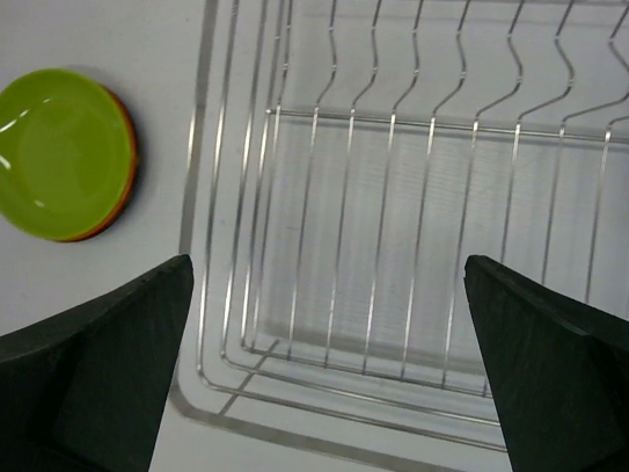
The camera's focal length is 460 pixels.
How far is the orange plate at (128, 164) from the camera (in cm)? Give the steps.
Physical size ≈ 15.2 cm
Edges: (25, 231), (91, 78)
Size in pixels = √((91 − 25)² + (231 − 78)²) = 167 px
Distance = focal length × physical size ÷ size in pixels = 460 × 15.2 ÷ 167 = 41.9 cm
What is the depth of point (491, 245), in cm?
34.9
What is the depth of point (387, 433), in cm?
36.1
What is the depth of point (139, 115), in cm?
41.3
